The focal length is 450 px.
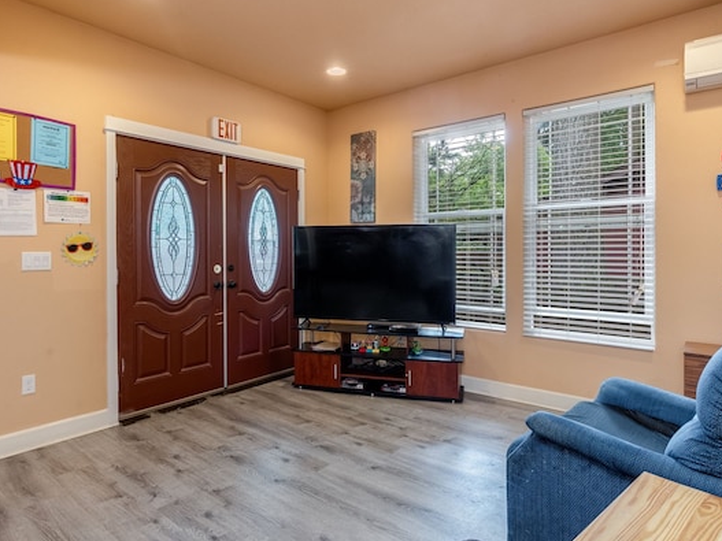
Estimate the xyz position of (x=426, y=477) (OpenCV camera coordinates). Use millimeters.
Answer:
(358, 1137, 2542)

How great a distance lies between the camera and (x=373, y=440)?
9.94 feet

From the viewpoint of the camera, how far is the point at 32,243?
2795 millimetres

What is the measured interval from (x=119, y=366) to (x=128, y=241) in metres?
0.91

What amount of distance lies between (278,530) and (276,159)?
3.23m

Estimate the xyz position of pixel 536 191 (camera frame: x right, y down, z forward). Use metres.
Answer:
(1.43, -0.65, 3.73)

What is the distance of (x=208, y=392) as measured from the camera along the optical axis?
3.86 meters

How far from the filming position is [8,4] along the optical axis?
2635 mm

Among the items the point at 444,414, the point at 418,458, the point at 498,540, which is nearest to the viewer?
the point at 498,540

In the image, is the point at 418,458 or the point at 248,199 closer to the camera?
the point at 418,458

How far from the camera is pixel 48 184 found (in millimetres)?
2839

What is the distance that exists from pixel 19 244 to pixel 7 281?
24cm

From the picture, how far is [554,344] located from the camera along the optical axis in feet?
12.0

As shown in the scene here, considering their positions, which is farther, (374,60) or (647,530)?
(374,60)

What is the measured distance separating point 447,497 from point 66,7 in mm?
3693

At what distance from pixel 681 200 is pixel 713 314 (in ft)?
2.51

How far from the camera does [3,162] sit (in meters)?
2.65

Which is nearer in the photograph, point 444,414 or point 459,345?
point 444,414

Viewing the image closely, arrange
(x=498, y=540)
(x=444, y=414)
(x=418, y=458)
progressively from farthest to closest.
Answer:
(x=444, y=414) > (x=418, y=458) > (x=498, y=540)

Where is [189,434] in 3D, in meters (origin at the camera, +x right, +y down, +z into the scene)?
(-1.18, 1.12, 3.09)

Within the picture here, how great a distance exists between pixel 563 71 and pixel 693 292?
72.8 inches

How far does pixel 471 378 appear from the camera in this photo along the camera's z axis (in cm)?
406

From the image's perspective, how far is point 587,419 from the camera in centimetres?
213
